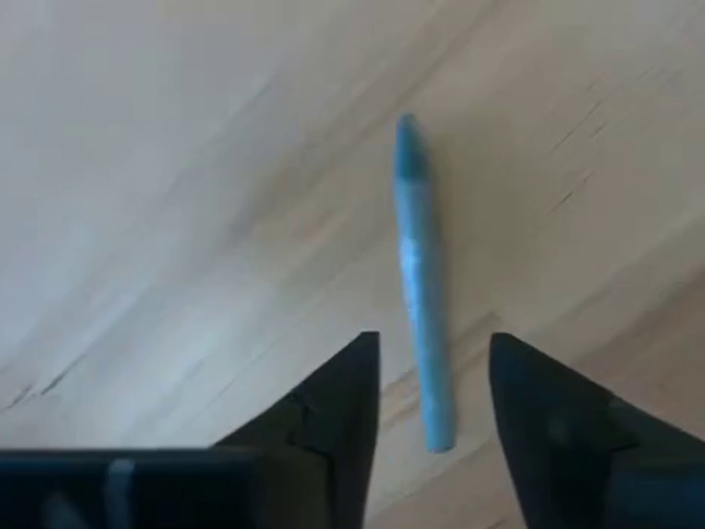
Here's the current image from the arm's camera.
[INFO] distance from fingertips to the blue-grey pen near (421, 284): 2 cm
